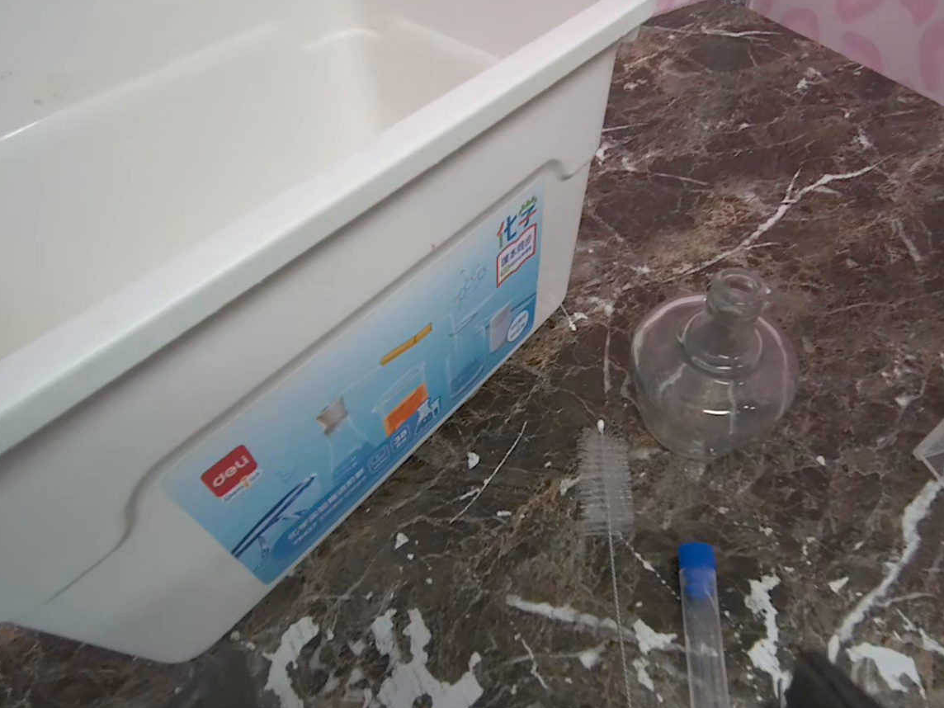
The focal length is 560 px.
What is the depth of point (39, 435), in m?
0.122
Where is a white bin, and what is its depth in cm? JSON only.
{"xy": [125, 183], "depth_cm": 29.4}
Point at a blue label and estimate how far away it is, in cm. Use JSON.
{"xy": [274, 479], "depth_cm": 20.2}
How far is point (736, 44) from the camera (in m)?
0.565
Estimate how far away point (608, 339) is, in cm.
33.9
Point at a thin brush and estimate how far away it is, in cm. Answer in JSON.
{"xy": [604, 455], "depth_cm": 27.5}
